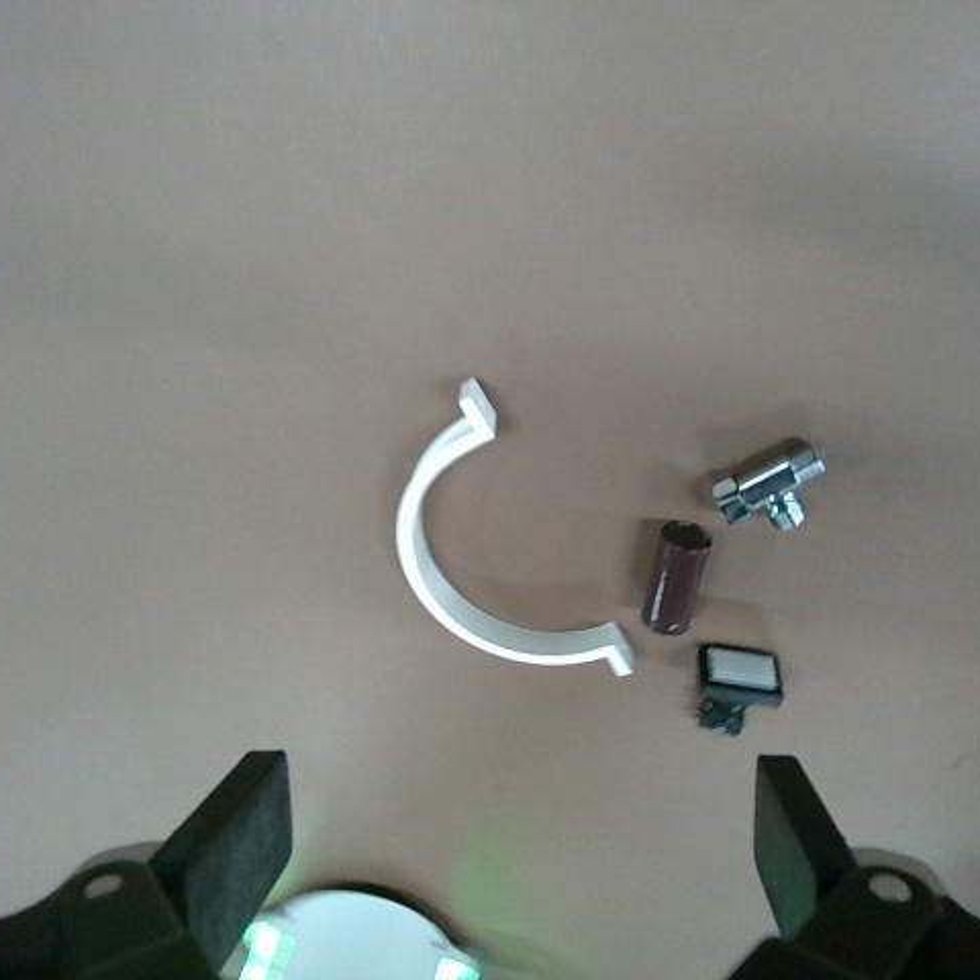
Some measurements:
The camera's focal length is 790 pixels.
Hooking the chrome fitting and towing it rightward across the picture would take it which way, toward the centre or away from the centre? away from the centre
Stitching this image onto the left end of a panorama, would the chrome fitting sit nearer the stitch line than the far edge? yes
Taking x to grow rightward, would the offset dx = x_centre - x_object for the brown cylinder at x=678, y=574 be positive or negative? negative
